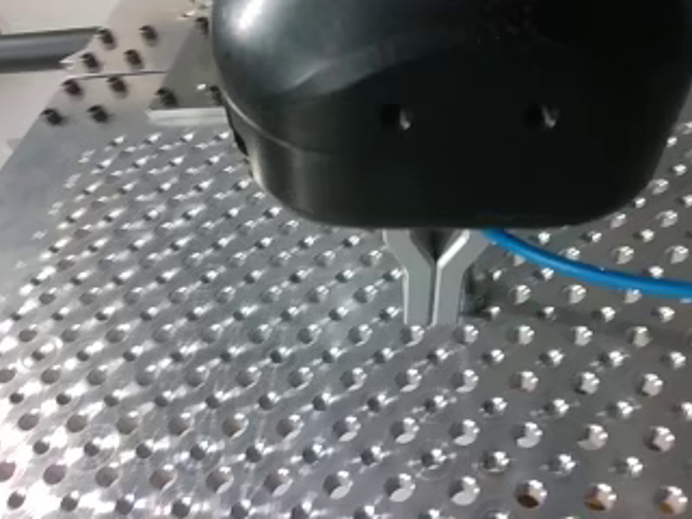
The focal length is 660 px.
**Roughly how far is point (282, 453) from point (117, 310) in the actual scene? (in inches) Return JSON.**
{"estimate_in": 4.1}

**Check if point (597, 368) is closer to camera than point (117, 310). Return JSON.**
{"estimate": true}

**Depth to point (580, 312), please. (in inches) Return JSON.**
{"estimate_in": 9.5}

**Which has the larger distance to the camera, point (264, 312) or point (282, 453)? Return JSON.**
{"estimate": "point (264, 312)"}

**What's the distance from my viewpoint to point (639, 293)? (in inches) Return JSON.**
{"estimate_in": 9.4}

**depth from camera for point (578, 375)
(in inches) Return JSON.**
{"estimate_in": 8.8}

